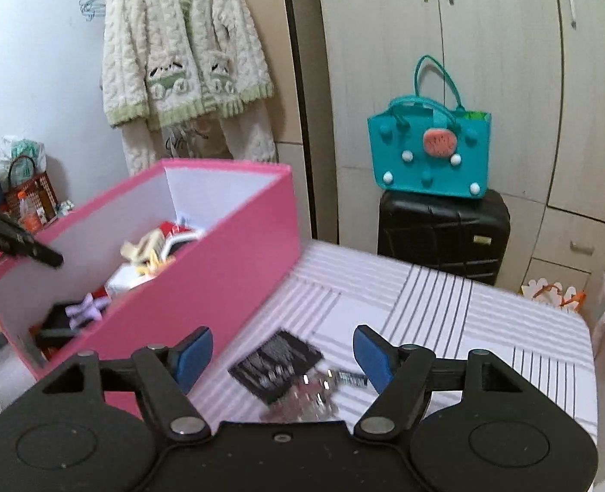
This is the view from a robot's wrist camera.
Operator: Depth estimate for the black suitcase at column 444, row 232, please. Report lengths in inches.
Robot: 30.0 in
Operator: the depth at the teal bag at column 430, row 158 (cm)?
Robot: 73.4 cm
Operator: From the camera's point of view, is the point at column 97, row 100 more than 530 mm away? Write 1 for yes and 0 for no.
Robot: 1
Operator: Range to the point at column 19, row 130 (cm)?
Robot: 89.2 cm
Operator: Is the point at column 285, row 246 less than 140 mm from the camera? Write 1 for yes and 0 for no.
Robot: 0
